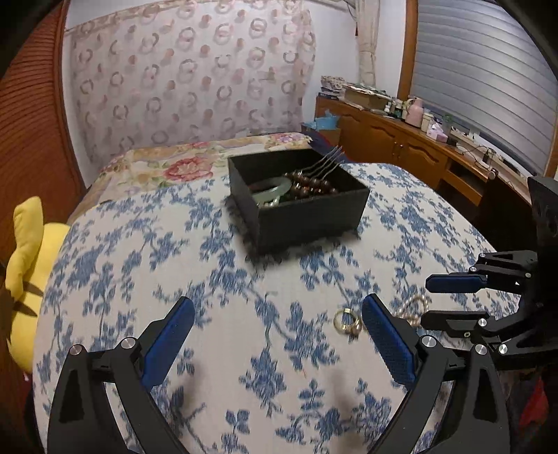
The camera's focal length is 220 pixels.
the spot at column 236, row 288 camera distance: 0.185 m
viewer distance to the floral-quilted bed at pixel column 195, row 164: 1.010 m
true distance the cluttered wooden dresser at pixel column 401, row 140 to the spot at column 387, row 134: 0.136 m
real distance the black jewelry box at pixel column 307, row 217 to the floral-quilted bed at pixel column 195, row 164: 0.995 m
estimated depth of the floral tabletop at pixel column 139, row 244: 0.213 m
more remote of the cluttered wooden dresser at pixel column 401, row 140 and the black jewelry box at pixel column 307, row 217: The cluttered wooden dresser
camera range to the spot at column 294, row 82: 1.705 m
